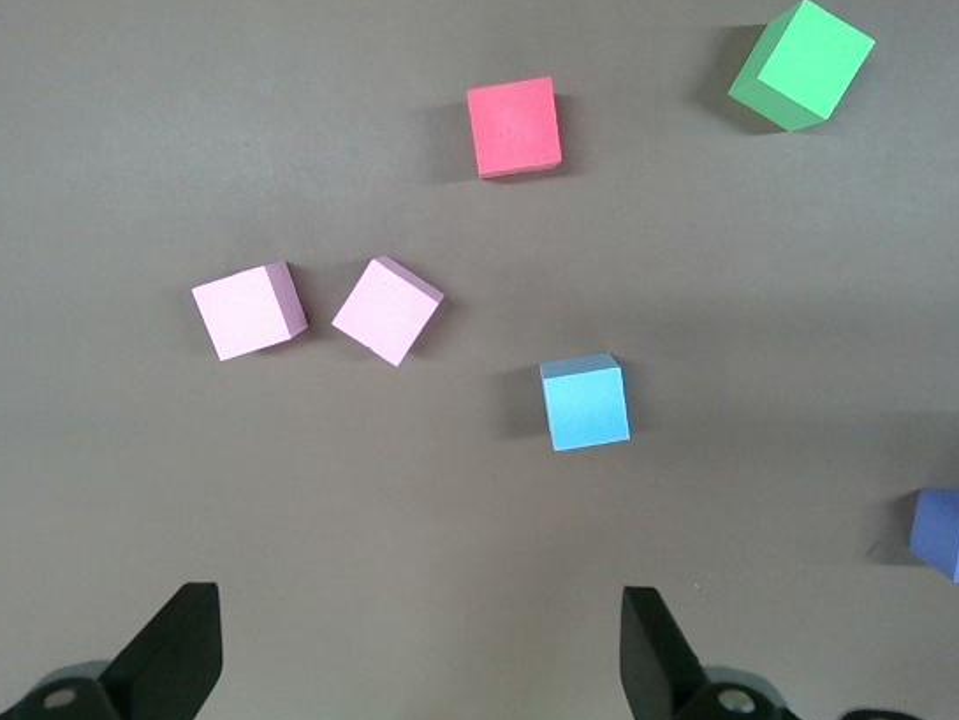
If a gripper meant to grasp the leftmost of the purple block @ (252, 312) or the blue block @ (585, 391) in the image slipped onto the other one, which did it end up grasping?
A. the purple block
B. the blue block
B
If you numbered the purple block @ (252, 312) and the blue block @ (585, 391) from right to left, which would get number 1: the blue block @ (585, 391) or the purple block @ (252, 312)?
A. the purple block
B. the blue block
B
From the wrist camera's view, on which side of the gripper, left or right, could another object sit without sharing the pink block @ (389, 307)'s side?
A. right
B. left
A
